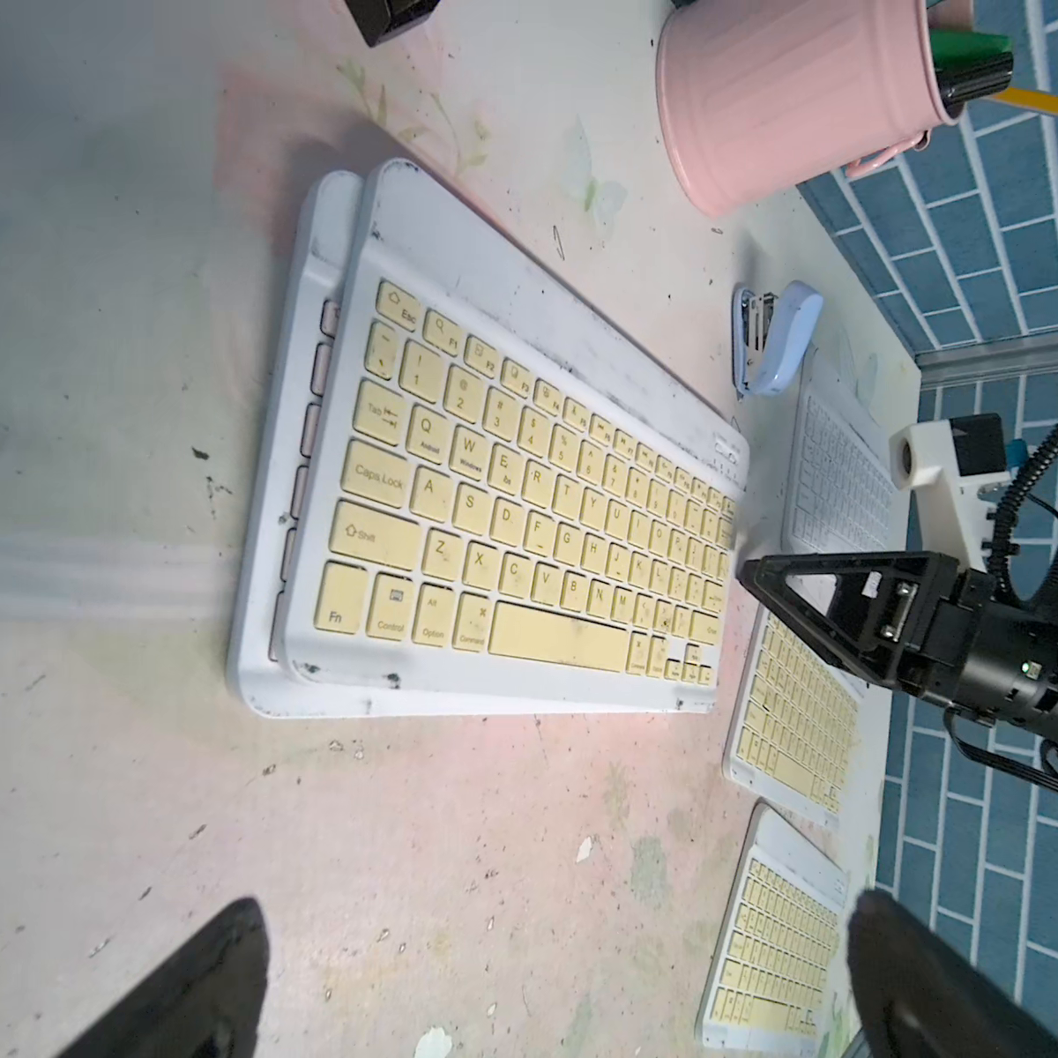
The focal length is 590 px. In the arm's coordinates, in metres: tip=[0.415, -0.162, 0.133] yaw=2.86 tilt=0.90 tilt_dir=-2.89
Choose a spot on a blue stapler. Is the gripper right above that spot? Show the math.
Blue stapler: pixel (773, 321)
Where the gripper would land: (264, 731)
Gap right in the picture ≈ 0.274 m
Gap up in the picture ≈ 0.167 m
Picture right, in the arm's axes = (cos(yaw), sin(yaw)) = (cos(2.86), sin(2.86)) = (-0.961, 0.278)
Picture up, in the arm's axes = (-sin(yaw), cos(yaw)) = (-0.278, -0.961)
Move = gap right · picture right + gap up · picture up = 0.274 · (-0.961, 0.278) + 0.167 · (-0.278, -0.961) = (-0.310, -0.084) m
Target = tip + move = (0.415, -0.162) + (-0.310, -0.084) = (0.105, -0.246) m
Length of the move = √((-0.310)² + (-0.084)²) = 0.321 m
Lined up (within 0.02 m)? 0.321 ≥ 0.02, so no
